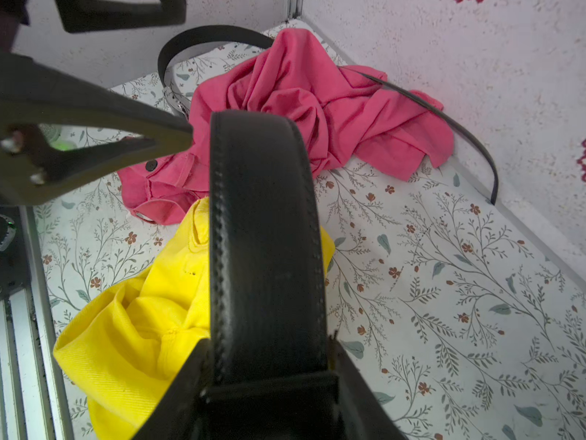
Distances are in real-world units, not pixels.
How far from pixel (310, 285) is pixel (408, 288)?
37.4 cm
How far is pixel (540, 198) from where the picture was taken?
45.9 cm
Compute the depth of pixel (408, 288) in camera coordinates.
40.1 cm
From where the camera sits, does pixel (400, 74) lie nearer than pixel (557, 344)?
No
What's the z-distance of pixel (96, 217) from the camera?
39.1 cm
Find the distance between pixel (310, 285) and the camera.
7.7 cm
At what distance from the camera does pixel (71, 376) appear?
19.4 cm
